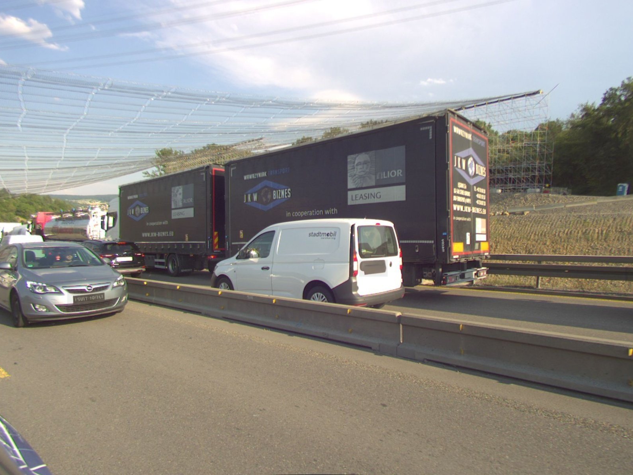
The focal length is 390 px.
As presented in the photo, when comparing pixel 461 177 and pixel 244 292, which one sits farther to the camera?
pixel 461 177

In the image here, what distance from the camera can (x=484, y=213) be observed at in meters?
9.49

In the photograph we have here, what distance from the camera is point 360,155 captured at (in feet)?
31.2

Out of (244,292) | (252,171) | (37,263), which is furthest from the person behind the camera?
(252,171)

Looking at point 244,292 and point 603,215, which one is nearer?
point 244,292

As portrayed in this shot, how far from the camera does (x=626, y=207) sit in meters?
56.1

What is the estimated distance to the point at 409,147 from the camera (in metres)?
8.76

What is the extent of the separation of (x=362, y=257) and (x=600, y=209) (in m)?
65.9

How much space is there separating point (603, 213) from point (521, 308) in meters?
61.3

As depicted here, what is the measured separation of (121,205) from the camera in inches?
727

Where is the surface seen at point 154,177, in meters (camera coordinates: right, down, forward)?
(-6.68, -2.43, 16.38)

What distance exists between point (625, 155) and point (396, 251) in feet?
297

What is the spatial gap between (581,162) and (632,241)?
33.3m

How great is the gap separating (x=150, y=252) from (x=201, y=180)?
4765mm

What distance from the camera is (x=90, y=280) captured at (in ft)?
27.4

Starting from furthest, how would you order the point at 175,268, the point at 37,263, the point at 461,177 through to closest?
1. the point at 175,268
2. the point at 37,263
3. the point at 461,177

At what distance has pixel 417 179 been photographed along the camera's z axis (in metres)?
8.49

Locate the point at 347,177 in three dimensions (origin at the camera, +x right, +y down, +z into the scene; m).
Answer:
(0.79, -1.44, 9.77)

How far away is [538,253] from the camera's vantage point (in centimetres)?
1017

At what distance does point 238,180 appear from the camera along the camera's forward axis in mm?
12699

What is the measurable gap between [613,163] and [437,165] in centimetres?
8421

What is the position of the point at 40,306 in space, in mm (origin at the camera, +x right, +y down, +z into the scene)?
(-5134, 1249, 7394)

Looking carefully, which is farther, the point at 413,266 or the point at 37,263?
the point at 37,263
